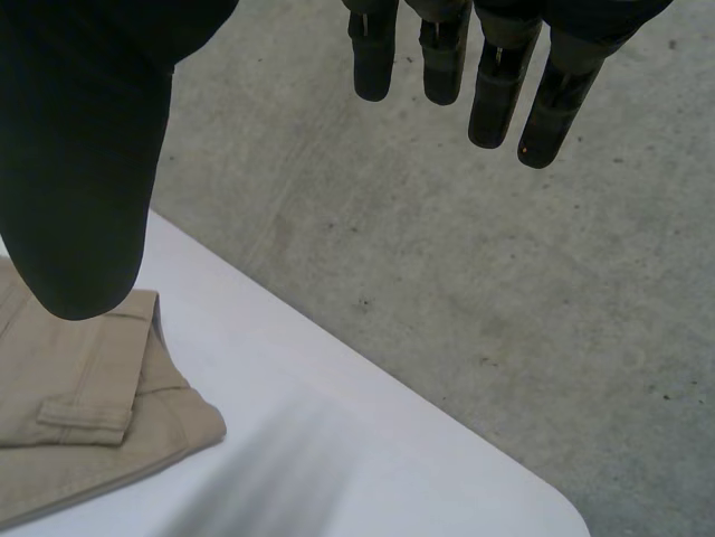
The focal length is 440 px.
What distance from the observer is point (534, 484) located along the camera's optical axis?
2.109ft

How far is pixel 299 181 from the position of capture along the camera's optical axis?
71.0cm

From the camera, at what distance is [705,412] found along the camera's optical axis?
0.604 meters

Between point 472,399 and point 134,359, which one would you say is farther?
point 472,399

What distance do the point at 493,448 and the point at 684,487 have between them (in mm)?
267

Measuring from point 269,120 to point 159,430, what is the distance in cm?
50.8

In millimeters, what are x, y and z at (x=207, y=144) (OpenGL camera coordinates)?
(-247, 203, -742)

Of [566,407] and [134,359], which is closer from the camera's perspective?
[134,359]

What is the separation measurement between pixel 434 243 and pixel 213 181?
38.4 centimetres

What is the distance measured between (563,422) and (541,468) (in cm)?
8.3

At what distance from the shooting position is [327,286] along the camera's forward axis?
72.2cm

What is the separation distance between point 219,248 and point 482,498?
0.551 meters

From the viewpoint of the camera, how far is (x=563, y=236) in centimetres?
62.0

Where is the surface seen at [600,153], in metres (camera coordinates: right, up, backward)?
(0.335, 0.150, -0.592)

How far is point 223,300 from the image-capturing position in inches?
24.89

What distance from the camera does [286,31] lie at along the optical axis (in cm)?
68.1

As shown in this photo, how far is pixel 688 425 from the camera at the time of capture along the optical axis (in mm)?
612

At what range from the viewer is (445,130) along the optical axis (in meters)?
0.641

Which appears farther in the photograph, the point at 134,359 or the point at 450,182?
the point at 450,182

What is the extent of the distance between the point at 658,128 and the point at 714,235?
0.158 metres

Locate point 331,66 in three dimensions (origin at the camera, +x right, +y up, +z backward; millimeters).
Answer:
(-34, 303, -671)
